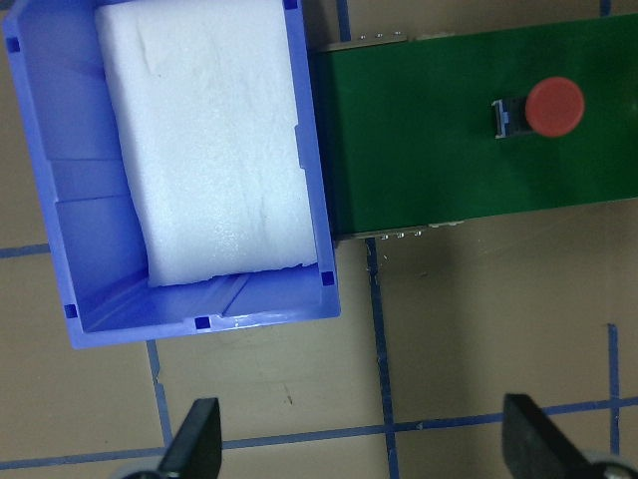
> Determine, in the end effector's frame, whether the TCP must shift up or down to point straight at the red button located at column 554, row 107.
Shift up.
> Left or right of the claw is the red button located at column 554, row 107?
Easy: right.
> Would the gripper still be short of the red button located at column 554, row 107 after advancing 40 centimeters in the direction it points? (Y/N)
N
